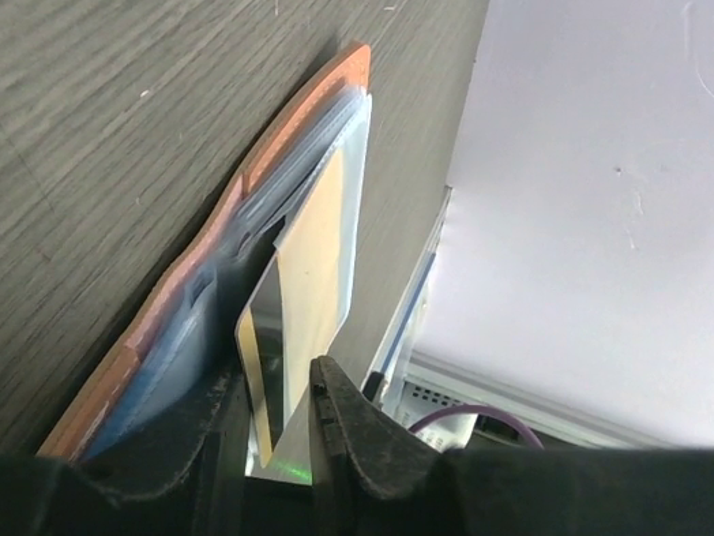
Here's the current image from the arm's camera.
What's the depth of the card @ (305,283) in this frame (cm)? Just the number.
15
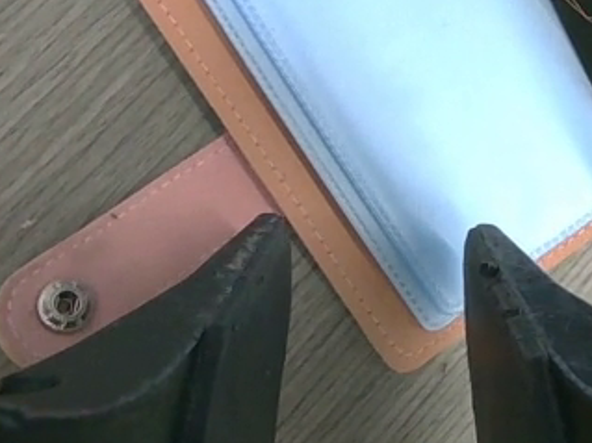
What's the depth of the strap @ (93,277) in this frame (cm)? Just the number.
17
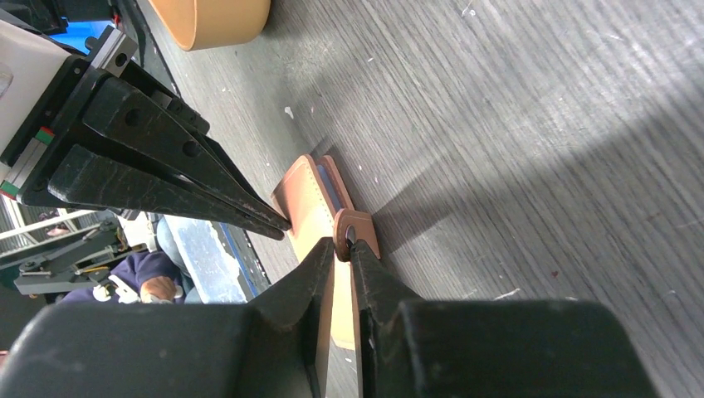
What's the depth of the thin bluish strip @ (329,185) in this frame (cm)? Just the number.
19
